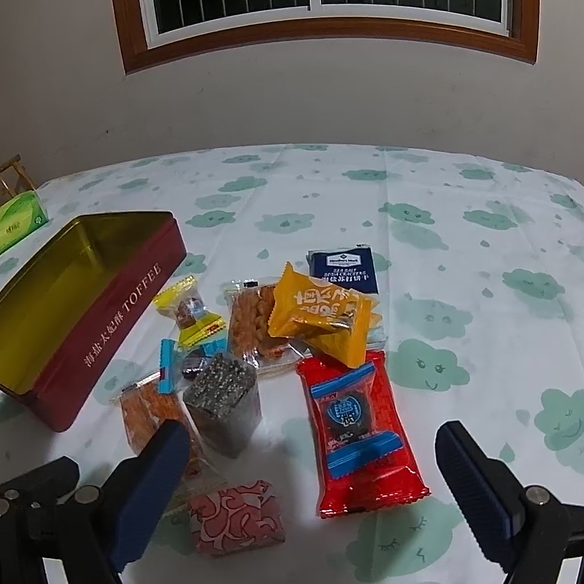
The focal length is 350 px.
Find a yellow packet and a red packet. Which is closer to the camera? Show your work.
Yellow packet: pixel (328, 315), depth: about 22.2 cm
Red packet: pixel (387, 481), depth: about 17.3 cm
Depths: 17.3 < 22.2
Closer: red packet
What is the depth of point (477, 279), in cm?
29.9
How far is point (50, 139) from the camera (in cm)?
118.0
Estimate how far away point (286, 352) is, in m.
0.235
